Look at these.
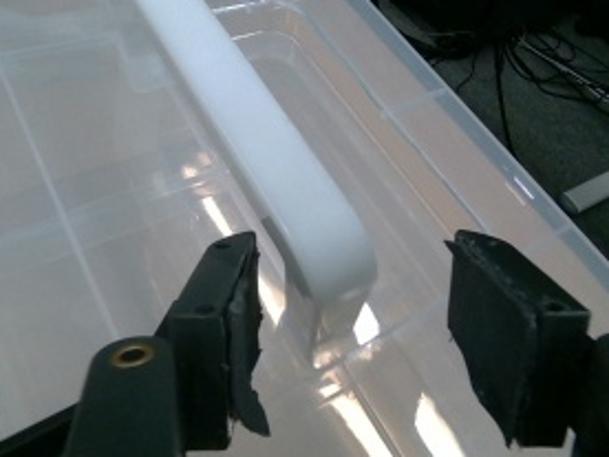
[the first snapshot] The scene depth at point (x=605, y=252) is 1.27 meters.
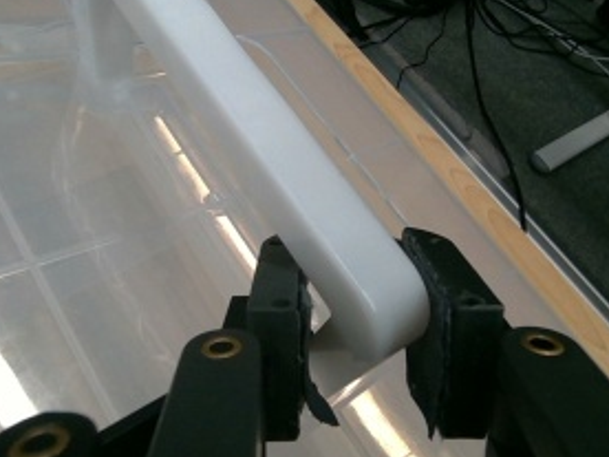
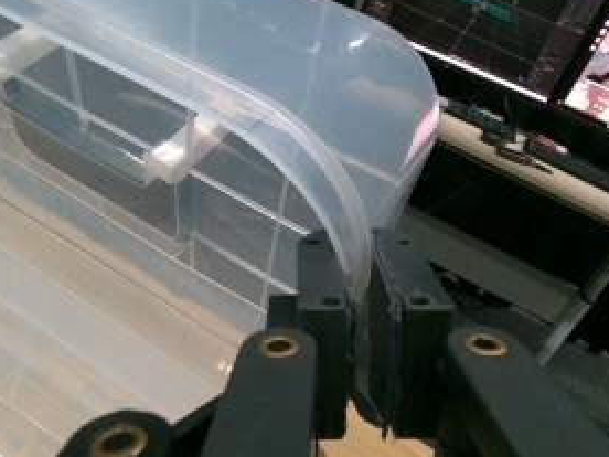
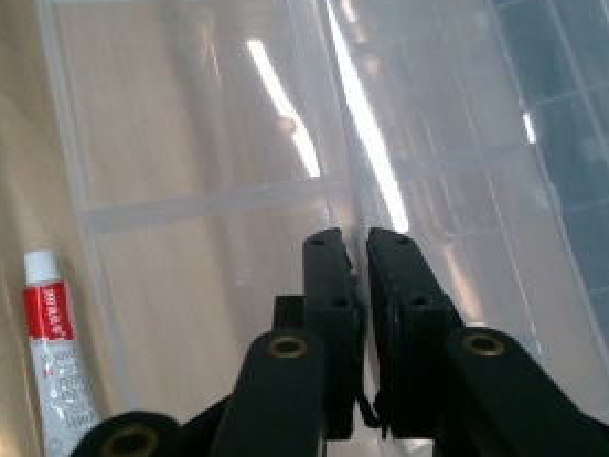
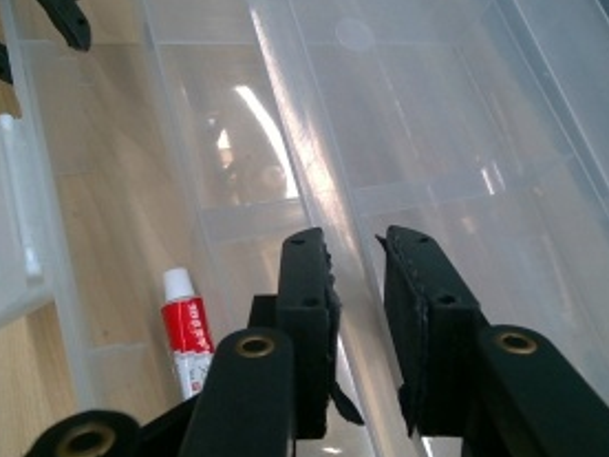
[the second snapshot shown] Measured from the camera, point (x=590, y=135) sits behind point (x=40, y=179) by 1.06 meters.
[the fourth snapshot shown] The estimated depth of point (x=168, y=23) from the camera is 0.31 meters.
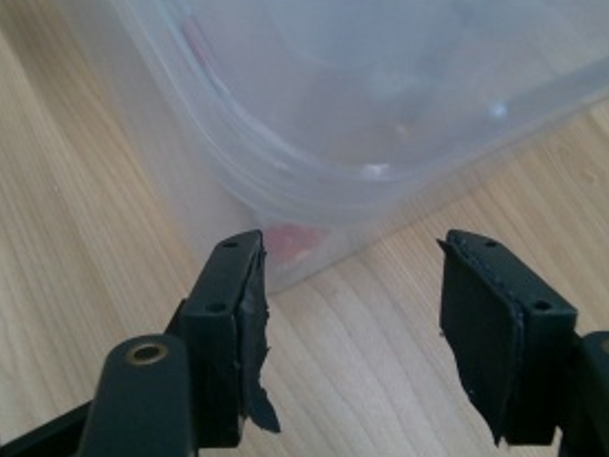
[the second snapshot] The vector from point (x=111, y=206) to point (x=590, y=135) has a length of 1.47 meters.
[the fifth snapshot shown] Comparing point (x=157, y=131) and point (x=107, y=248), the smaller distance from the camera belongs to point (x=107, y=248).
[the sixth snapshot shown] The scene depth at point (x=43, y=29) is 0.21 meters.
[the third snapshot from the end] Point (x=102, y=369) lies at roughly 0.26 meters from the camera.
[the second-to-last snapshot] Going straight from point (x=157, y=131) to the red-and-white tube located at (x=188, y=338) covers 0.14 meters.
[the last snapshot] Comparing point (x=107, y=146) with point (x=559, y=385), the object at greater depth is point (x=107, y=146).
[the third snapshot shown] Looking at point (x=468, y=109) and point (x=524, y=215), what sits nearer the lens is point (x=468, y=109).
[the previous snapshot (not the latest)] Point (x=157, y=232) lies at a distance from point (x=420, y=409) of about 0.22 meters.
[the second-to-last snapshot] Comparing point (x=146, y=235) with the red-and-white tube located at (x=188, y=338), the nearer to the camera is the red-and-white tube located at (x=188, y=338).
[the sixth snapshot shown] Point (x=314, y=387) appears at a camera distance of 0.19 meters.
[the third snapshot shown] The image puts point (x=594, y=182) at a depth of 1.18 meters.
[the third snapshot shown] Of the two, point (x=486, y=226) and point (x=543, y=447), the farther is point (x=486, y=226).
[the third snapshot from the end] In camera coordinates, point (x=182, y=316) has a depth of 0.27 meters.
